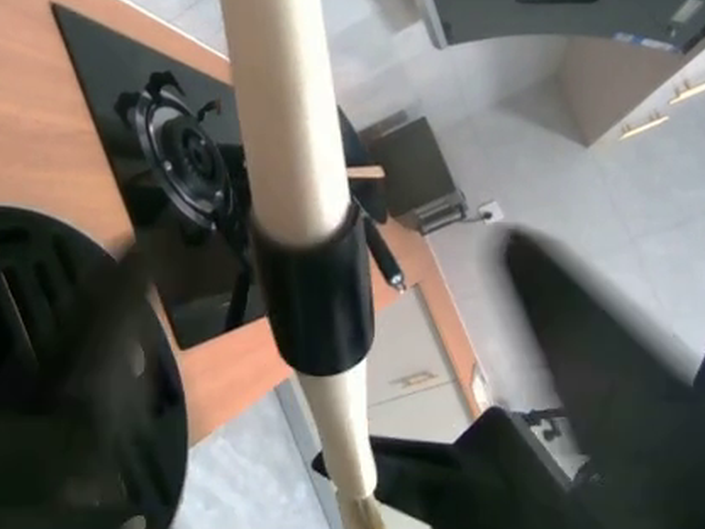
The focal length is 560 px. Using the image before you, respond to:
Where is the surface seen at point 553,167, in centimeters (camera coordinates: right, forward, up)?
(71.0, 203.8, 34.9)

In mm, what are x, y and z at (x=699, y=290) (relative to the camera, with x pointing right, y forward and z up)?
(1123, 1894, -86)

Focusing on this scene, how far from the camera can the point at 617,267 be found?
196.8 centimetres

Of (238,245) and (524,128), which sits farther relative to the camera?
(524,128)

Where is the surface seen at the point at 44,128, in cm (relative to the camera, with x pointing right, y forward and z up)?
(-28.6, 47.8, 12.8)

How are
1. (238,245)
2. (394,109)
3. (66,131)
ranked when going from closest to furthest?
(66,131) → (238,245) → (394,109)

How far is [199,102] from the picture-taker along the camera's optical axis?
2.652 ft

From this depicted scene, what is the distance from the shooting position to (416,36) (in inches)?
50.16

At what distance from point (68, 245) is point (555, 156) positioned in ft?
6.734

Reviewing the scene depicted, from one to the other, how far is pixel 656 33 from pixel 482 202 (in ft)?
3.701

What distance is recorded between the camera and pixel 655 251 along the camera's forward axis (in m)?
1.935

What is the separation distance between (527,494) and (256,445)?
1940mm

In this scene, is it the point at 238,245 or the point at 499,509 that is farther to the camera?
the point at 238,245

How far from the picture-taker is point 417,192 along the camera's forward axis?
1.769m

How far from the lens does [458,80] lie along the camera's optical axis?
1.668 metres

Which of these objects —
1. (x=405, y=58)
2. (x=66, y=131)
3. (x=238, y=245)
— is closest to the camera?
(x=66, y=131)

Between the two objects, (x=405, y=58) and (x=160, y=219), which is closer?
(x=160, y=219)

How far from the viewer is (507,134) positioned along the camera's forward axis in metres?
2.081

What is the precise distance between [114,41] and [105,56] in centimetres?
4.2

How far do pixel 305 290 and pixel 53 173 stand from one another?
469 mm

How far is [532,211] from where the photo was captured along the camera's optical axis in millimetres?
2054

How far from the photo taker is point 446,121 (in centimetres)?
203.8

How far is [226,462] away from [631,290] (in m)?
1.488
